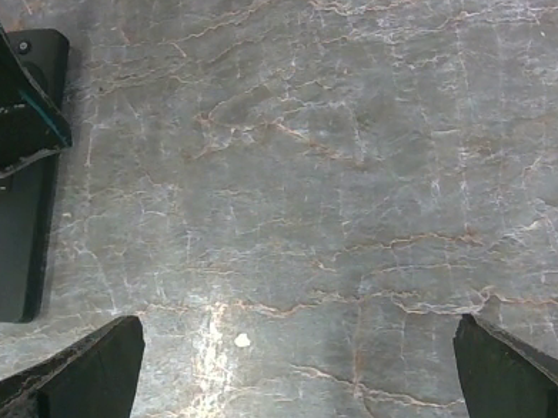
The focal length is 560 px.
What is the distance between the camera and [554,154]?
0.791 ft

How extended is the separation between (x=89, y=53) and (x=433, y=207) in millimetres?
195

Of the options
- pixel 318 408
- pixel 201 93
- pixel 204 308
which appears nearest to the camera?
pixel 318 408

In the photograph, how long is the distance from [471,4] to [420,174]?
0.279 ft

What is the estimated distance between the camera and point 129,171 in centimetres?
28.5

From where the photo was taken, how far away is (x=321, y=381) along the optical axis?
24.0cm

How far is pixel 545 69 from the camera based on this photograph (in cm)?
25.1

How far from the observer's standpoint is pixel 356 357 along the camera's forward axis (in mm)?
239

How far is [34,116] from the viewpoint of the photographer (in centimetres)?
25.7

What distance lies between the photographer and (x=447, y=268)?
0.240m

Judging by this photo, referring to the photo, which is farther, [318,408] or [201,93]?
[201,93]

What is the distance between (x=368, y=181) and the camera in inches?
10.10

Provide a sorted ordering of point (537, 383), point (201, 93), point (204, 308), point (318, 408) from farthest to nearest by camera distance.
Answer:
point (201, 93) > point (204, 308) > point (318, 408) > point (537, 383)

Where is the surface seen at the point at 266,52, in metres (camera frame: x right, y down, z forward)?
(-0.006, -0.077, 0.283)

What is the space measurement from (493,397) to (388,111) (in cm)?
16.9

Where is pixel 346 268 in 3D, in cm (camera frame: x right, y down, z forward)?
(3.0, 2.7, 24.9)

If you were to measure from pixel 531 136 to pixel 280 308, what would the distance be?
13.6 centimetres

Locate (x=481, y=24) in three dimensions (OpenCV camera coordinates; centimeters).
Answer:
(9.4, -8.5, 26.2)

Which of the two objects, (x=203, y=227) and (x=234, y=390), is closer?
(x=234, y=390)

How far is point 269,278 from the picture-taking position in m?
0.256

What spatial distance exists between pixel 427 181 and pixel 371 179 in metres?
0.025

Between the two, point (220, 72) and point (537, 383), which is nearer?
point (537, 383)
